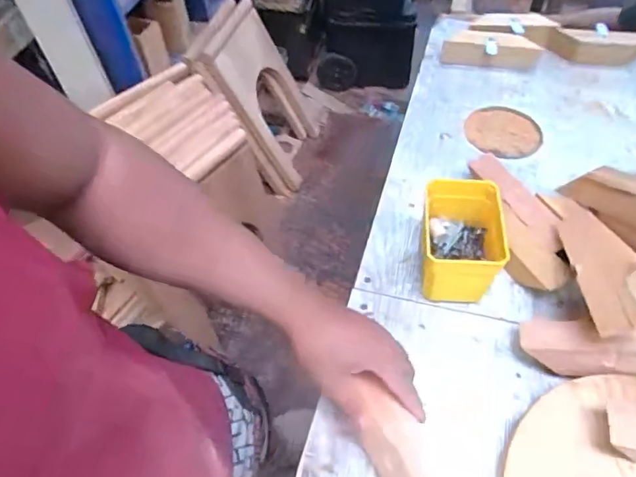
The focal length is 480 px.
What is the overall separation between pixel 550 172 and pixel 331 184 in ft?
4.017

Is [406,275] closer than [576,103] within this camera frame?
Yes

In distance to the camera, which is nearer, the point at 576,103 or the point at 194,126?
the point at 576,103

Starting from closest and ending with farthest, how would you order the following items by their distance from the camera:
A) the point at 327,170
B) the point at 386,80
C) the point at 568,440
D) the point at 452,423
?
the point at 568,440 < the point at 452,423 < the point at 327,170 < the point at 386,80

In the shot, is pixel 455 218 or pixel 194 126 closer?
pixel 455 218

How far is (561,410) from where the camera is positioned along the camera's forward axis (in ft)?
1.393

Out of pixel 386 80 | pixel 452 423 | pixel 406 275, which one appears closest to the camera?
pixel 452 423

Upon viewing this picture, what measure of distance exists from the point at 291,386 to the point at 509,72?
1.014 m

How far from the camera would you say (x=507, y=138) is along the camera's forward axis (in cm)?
69.2

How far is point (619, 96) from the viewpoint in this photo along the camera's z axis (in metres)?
0.739

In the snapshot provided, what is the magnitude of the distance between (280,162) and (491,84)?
1063mm

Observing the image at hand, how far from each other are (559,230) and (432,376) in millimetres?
229

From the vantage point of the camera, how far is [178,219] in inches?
15.21

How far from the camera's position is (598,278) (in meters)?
0.463

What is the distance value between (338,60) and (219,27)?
2.088 ft

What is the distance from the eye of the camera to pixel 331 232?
1.667 m

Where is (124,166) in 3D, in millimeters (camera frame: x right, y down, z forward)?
(-140, -52, 361)

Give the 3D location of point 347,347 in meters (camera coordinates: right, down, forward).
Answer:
(0.027, 0.097, 0.426)

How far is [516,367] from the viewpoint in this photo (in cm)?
48.4

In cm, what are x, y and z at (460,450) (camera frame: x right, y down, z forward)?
(13.6, 20.4, 44.9)

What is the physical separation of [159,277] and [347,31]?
6.074 feet

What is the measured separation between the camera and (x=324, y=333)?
42.5cm

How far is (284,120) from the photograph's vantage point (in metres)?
1.947
